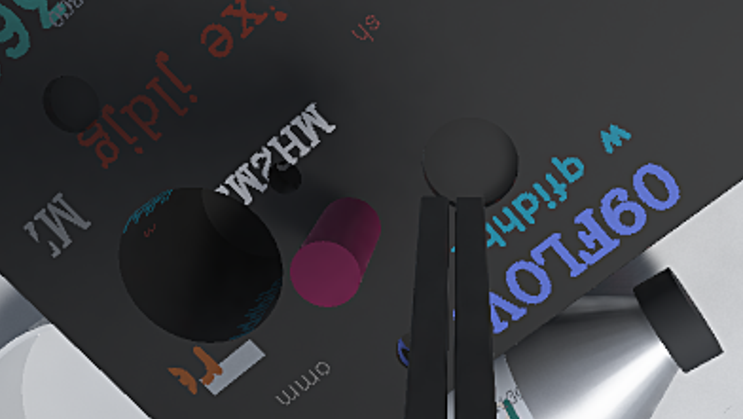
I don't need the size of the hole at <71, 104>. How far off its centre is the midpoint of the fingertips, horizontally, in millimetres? approx. 96mm
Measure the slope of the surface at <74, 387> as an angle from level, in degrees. approx. 0°
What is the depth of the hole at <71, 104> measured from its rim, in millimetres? approx. 3mm
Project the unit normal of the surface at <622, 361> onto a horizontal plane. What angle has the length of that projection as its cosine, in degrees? approx. 54°
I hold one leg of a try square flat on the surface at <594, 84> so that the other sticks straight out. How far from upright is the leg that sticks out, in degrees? approx. 0°
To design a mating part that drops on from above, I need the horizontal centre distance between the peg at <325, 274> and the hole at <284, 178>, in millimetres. approx. 20mm
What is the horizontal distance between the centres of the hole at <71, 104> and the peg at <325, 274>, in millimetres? approx. 74mm
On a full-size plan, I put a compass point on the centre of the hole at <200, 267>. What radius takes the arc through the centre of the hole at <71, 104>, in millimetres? approx. 50mm
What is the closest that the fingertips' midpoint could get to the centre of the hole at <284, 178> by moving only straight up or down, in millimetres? approx. 45mm
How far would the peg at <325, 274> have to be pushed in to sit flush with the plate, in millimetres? approx. 28mm
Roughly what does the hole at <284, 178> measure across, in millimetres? approx. 8mm
